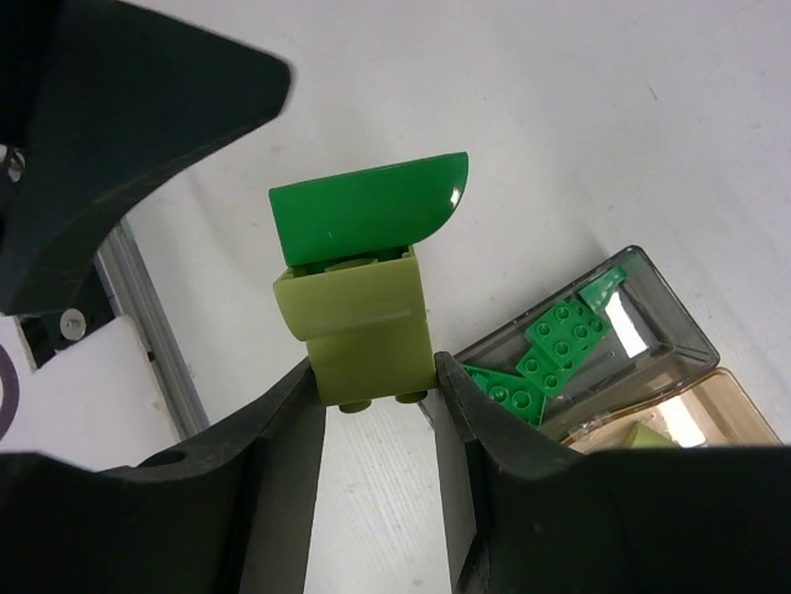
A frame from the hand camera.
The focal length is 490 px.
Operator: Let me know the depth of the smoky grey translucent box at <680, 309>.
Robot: roughly 26.7 cm
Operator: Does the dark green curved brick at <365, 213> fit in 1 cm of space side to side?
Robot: no
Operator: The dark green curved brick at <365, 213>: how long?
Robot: roughly 4.6 cm
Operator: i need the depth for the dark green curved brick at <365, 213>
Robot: roughly 11.9 cm
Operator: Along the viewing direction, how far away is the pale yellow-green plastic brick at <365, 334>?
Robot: roughly 12.5 cm
